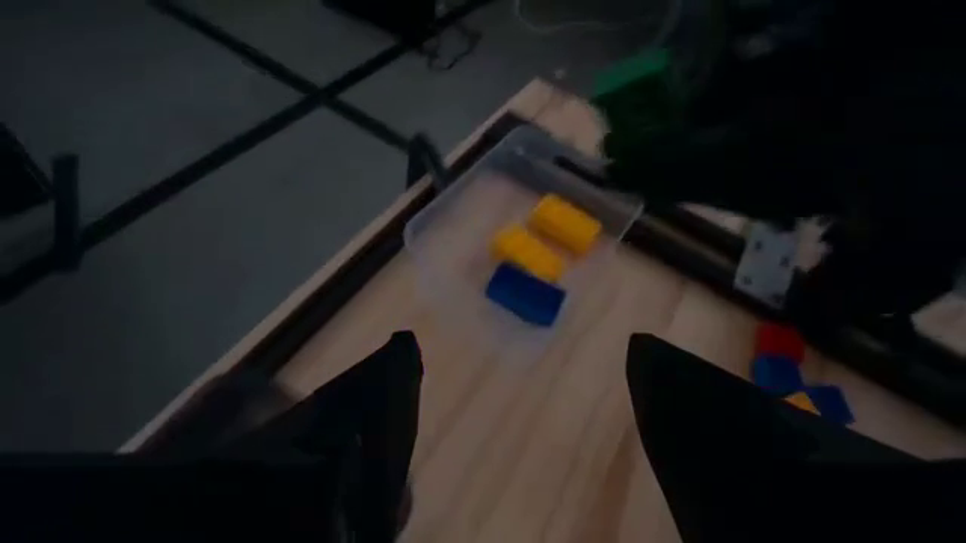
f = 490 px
Query: Are the gripper and the yellow brick seen at (559, 219) aligned to within 4 cm? (Y/N)
Result: N.
Query: How far laterally do the gripper fingers have to travel to be aligned with the small red block, in cm? Number only. Count right as positive.
Result: 25.5
Query: Along the approach direction, how far must the gripper still advance to reach the small red block, in cm? Number only.
Result: 29.9
Query: find the forward offset of the yellow brick seen at (559, 219) from the fingertips along the approach axis
Give it in cm. Number only.
Result: 36.5
